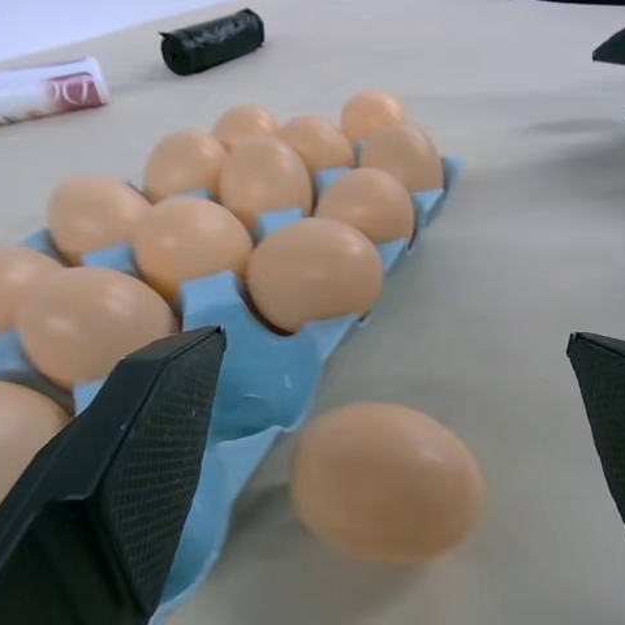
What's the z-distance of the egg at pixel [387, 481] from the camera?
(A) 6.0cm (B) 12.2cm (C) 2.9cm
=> (B) 12.2cm
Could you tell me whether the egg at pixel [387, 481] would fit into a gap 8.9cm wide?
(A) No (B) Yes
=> (B) Yes
